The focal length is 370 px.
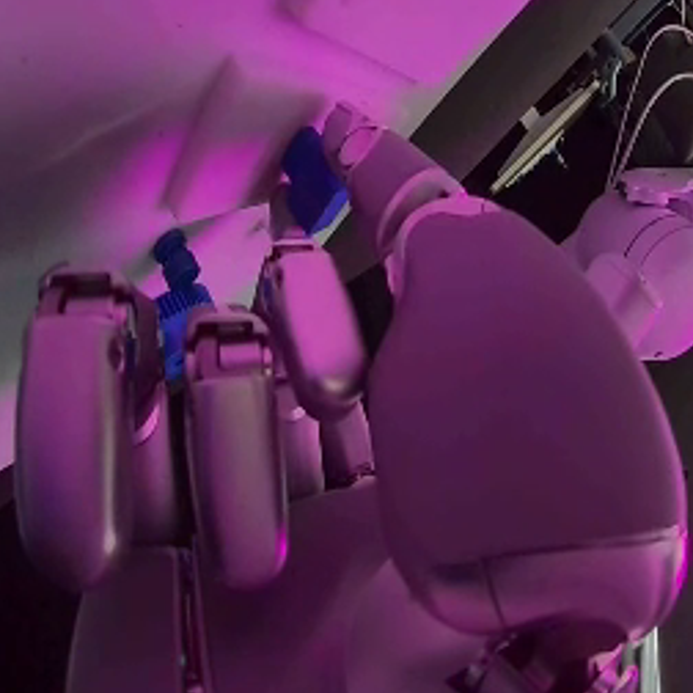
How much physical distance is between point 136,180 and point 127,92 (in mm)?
28

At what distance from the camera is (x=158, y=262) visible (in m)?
0.130

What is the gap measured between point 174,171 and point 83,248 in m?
0.034

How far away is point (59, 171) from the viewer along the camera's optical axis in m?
0.069

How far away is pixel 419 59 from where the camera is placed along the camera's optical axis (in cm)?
12.7

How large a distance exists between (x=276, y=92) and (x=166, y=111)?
0.104 feet

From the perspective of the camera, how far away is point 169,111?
81mm

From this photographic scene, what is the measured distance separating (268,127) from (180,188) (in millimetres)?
31

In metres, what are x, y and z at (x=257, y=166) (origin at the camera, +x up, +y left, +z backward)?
(0.049, 0.031, -0.119)

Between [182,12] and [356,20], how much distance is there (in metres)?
0.049

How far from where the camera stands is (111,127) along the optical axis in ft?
0.237

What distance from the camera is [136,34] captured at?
5.8 centimetres

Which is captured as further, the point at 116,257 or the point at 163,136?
the point at 116,257

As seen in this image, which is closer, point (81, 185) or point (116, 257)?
point (81, 185)

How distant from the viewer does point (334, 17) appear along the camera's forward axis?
82mm

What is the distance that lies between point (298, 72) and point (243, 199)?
0.046 meters

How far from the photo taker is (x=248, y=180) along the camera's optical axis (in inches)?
4.81

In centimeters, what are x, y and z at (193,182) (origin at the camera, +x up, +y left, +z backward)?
(3.8, 4.7, -10.2)

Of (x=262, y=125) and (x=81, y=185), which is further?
(x=262, y=125)

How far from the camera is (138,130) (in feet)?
0.259

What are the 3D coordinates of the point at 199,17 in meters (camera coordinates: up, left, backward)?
(0.057, 0.035, -0.065)
